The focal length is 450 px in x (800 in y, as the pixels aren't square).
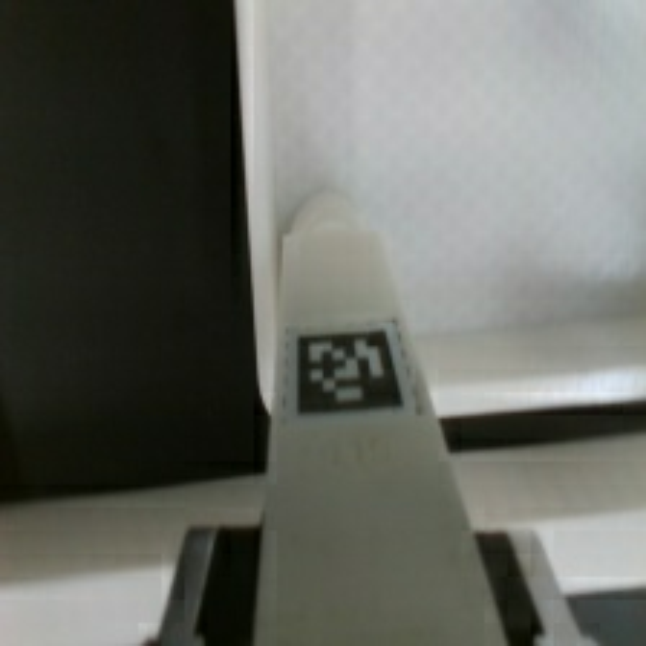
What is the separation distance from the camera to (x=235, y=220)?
0.171 m

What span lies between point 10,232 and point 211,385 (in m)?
0.080

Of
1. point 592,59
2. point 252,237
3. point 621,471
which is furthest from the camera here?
point 621,471

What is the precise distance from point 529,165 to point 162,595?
16.3 centimetres

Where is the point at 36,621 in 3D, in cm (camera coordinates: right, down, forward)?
(-10.9, 6.4, 17.0)

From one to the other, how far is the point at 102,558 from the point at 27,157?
8.7 cm

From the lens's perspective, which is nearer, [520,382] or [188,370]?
[520,382]

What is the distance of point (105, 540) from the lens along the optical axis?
0.178m

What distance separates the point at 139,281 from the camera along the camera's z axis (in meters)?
0.175

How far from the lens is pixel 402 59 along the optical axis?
0.159m

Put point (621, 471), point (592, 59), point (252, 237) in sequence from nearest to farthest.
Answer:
point (252, 237)
point (592, 59)
point (621, 471)

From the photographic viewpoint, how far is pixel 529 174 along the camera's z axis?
0.169 metres

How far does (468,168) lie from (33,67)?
15.5cm

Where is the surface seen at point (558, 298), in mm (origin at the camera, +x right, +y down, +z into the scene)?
(91, -4, 181)

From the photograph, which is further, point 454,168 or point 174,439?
point 174,439

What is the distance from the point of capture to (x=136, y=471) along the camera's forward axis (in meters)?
0.192

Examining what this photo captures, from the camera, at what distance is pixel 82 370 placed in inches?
7.14

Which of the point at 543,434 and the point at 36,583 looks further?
the point at 543,434

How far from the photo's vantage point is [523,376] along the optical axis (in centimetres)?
16.1

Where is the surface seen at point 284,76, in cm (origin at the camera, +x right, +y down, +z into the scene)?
(-1.5, -4.7, 15.8)

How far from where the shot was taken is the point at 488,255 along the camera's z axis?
0.576ft

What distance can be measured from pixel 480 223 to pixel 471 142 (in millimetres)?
18

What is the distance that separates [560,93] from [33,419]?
0.705ft
